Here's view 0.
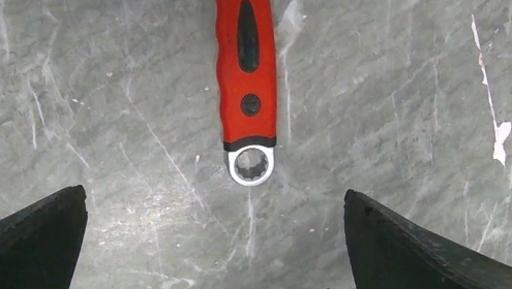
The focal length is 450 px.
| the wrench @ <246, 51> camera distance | 26.2 cm |
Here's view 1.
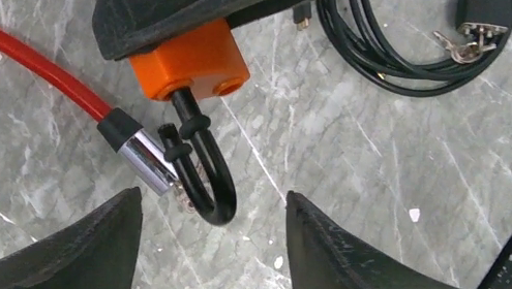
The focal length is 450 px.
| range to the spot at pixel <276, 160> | 31.4 cm |
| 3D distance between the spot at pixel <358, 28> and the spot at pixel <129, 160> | 17.8 cm |
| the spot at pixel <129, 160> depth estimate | 27.8 cm |
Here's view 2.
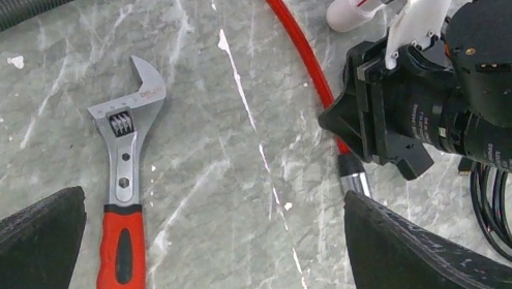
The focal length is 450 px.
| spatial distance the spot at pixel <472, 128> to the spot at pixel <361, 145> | 12.2 cm |
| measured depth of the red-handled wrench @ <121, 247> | 33.2 cm |
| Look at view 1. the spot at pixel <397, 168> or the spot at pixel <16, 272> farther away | the spot at pixel <397, 168> |
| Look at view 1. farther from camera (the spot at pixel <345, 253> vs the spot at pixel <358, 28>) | the spot at pixel <358, 28> |
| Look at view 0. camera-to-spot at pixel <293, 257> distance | 32.7 cm |
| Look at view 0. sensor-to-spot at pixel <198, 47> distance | 27.1 cm |
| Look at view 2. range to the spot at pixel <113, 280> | 32.6 cm |
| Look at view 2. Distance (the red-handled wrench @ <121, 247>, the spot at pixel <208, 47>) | 19.5 cm |
